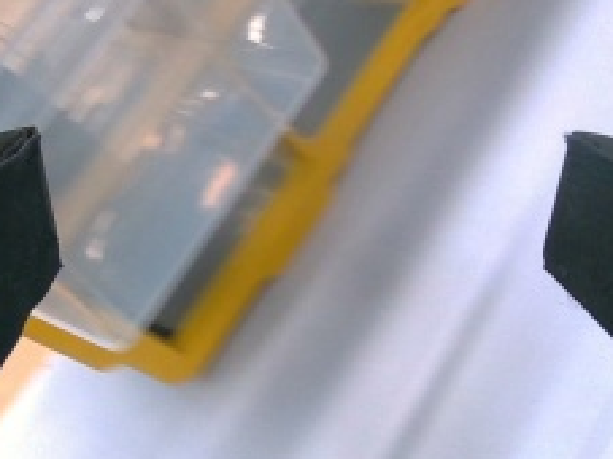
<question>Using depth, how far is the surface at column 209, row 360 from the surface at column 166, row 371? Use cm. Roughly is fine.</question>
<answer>3 cm</answer>
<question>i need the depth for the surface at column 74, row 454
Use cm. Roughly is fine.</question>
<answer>33 cm</answer>
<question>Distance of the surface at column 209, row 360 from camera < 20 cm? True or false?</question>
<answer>False</answer>
